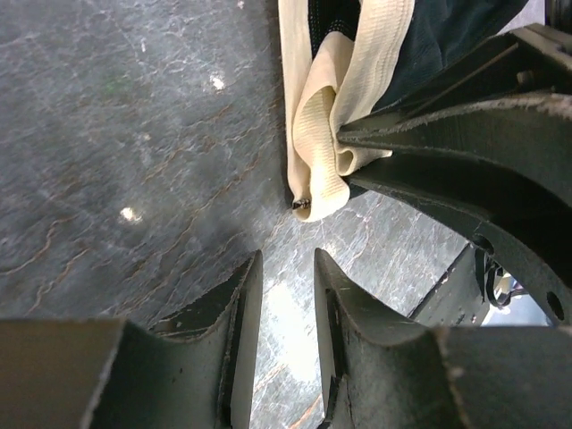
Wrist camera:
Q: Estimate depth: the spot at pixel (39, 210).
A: That's 9.6 centimeters.
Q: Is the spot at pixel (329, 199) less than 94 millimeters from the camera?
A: No
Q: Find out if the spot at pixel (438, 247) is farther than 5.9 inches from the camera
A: Yes
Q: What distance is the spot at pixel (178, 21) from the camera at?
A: The spot at pixel (178, 21) sits about 11.6 centimeters away.
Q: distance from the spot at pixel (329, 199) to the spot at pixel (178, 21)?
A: Estimated: 9.3 centimeters.
